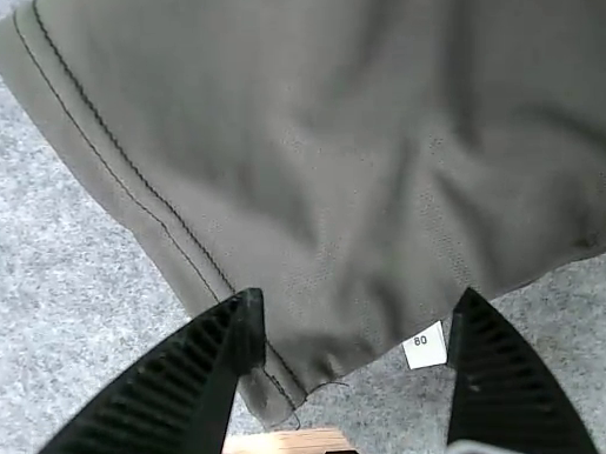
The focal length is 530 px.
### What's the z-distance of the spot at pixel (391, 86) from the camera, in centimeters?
Approximately 17 cm

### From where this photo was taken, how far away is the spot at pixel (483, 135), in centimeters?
Approximately 18 cm

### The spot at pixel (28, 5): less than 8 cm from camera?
No

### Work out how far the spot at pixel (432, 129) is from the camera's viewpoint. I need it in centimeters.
Approximately 18 cm

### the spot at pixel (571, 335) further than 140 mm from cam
Yes

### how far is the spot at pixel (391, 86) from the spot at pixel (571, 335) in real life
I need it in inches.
Approximately 5 in

